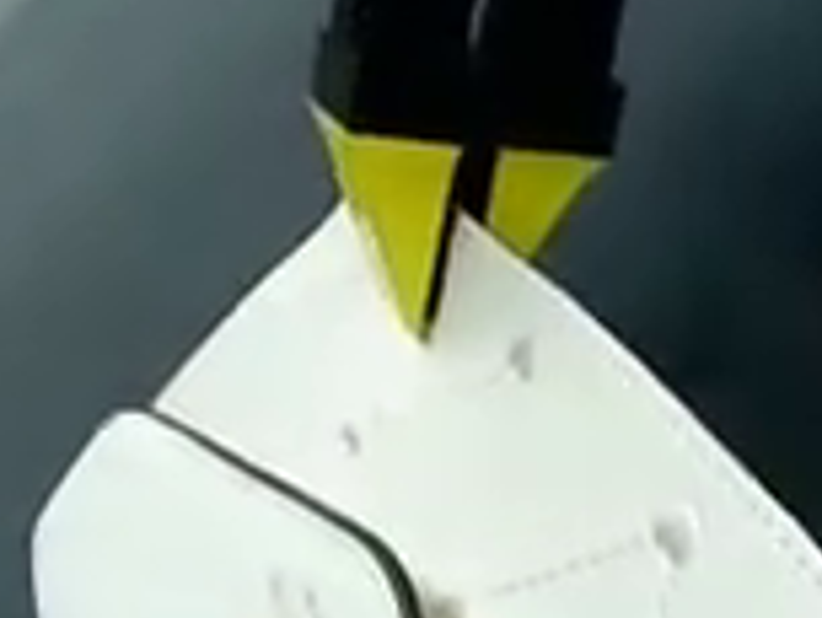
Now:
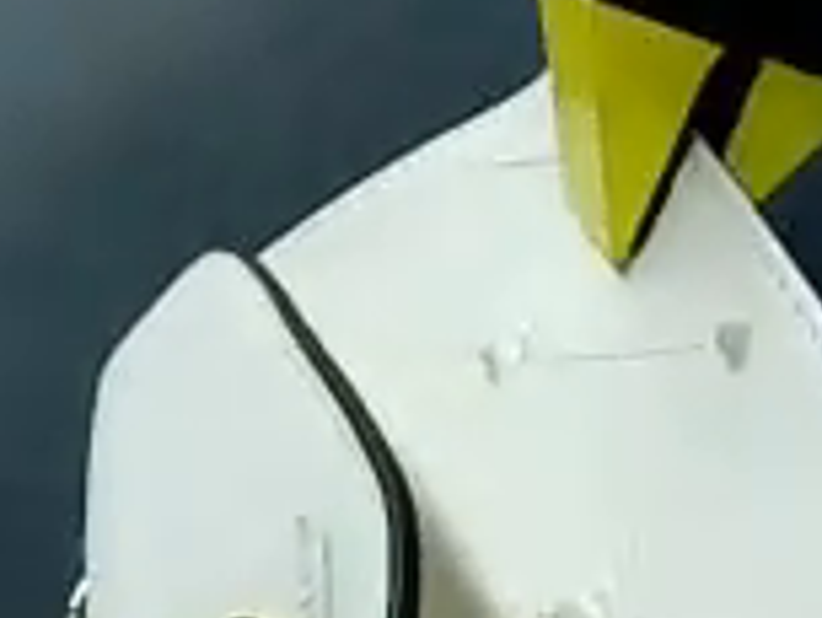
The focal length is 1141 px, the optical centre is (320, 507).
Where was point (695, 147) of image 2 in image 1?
[462, 230]
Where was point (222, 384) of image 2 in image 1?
[151, 507]
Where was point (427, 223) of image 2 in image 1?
[287, 330]
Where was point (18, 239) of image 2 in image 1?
out of view
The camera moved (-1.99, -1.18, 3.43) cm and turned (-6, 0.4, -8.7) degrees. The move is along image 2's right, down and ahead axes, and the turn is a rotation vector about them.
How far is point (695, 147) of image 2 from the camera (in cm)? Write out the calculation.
Same point in image 1: (462, 230)
Lens distortion: too large to triangulate
Depth ~ 15.9 cm
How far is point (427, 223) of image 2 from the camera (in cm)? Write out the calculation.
Same point in image 1: (287, 330)
Lens distortion: small
Without the rotation = (287, 330) rotated by (6, -0.4, 8.7) degrees = (315, 202)
Disparity in x = 315 - 427 = -112 px
Pixels from centre = 315 - 320 = -5 px
Depth = (focal length * move right - pixels from centre * move ahead) / disparity = (1141 * (-1.99) - (-5) * 3.43) / (-112) = (-2270.59 - (-17.15)) / (-112) = -2253.44 / (-112) = 20.1 cm
